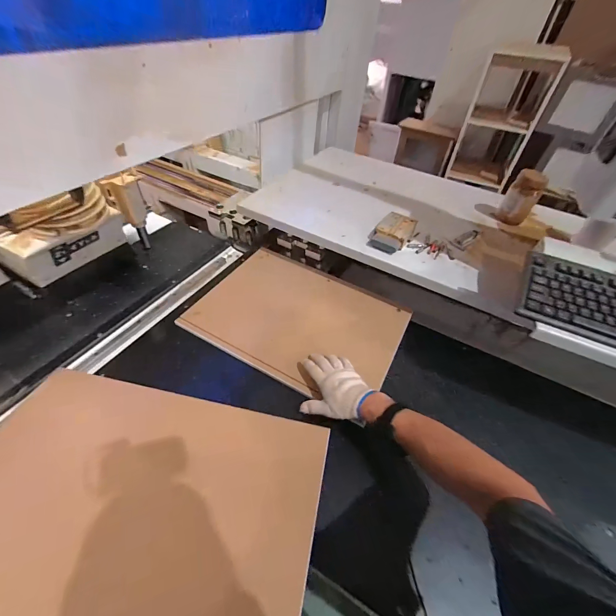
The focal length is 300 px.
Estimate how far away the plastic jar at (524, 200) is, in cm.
88.7
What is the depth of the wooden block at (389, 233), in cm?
81.8
